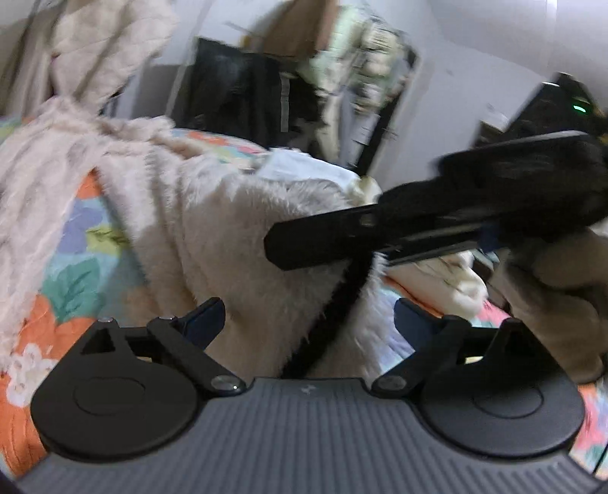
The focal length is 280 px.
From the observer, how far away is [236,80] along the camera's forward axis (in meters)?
1.153

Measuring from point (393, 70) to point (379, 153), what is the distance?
1.015 m

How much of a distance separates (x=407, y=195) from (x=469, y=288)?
433 mm

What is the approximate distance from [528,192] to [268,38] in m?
1.677

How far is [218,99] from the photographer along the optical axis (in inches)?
45.06

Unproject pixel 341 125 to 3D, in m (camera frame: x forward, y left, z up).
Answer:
(1.694, -0.224, 0.747)

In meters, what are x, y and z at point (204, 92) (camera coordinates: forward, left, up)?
(1.099, 0.459, 0.682)

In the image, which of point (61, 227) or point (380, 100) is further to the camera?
point (380, 100)

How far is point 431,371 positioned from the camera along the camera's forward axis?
2.56 inches

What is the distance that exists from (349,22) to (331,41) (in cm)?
18.2

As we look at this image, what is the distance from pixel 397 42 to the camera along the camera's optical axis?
1614 mm

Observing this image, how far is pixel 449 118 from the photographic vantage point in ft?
8.794

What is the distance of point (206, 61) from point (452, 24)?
287.9 cm

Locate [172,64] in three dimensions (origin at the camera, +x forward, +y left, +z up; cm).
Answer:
(111.9, 68.1, 91.0)

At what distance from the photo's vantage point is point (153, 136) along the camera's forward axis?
530mm

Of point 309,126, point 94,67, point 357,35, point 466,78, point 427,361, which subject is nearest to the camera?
point 427,361

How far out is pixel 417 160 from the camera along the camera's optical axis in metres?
2.958

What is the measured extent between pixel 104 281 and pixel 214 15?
148.2cm

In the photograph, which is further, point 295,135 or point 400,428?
point 295,135

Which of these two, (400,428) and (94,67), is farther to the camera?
(94,67)

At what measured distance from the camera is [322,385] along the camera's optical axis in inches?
2.47

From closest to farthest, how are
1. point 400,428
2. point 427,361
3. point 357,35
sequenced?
1. point 400,428
2. point 427,361
3. point 357,35

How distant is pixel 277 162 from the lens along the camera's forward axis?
57.5cm
